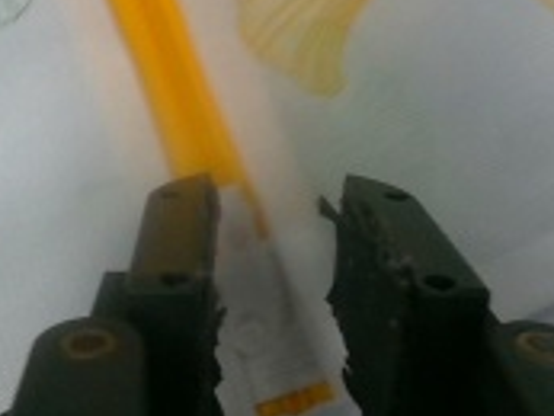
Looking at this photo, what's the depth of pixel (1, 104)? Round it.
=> 5 inches or so.
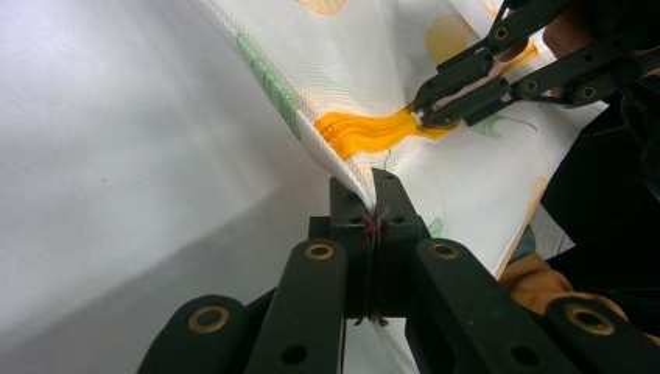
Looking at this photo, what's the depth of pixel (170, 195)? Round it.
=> 4 inches or so.
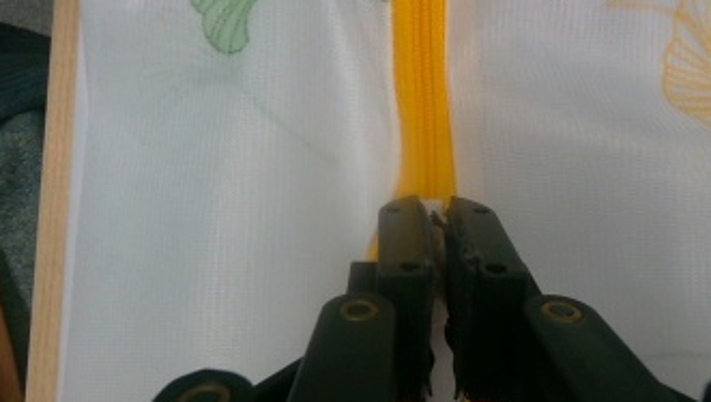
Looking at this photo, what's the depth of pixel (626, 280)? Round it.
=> 5 inches or so.
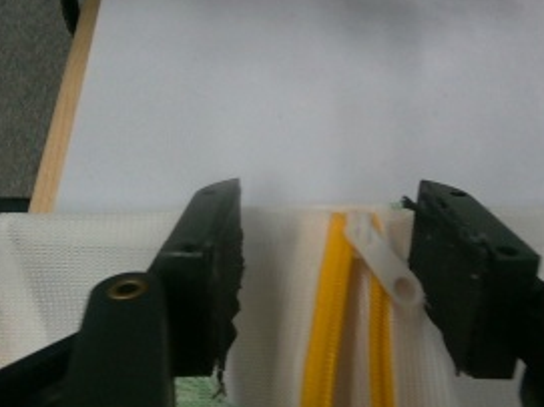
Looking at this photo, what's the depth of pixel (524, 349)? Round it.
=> 3 inches or so.
